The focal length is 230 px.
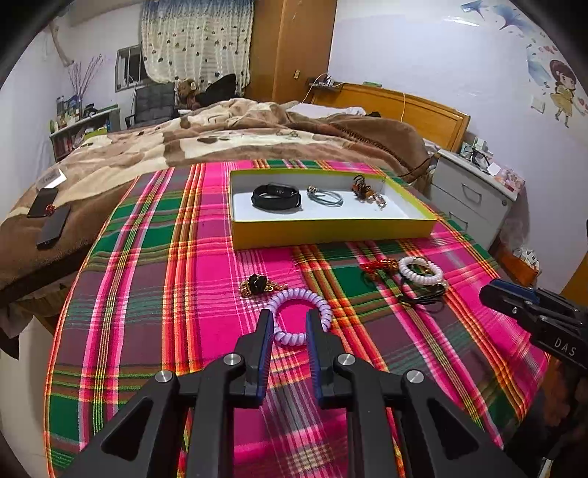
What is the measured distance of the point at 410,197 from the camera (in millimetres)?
329

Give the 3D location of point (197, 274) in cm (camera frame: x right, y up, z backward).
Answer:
(-8.8, -1.6, -19.7)

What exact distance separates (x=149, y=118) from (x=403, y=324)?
263.2 centimetres

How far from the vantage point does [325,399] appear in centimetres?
6.5

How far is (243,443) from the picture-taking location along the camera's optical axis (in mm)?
98

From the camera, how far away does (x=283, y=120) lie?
119.5cm

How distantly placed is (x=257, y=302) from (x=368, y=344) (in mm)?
97

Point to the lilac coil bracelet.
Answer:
[300, 316]

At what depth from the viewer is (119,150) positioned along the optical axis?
0.663 m

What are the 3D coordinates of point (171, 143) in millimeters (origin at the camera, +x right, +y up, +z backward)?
(-446, 422, -679)

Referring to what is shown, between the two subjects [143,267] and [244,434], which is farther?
[143,267]

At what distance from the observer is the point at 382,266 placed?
22.1cm

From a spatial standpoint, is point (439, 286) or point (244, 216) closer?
point (439, 286)

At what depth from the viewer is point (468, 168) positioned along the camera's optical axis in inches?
26.13

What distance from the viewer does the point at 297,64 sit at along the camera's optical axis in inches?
59.46

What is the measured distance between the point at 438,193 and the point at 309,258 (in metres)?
0.917

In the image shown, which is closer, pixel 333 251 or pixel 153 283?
pixel 153 283

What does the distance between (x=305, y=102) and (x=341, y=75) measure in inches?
17.95
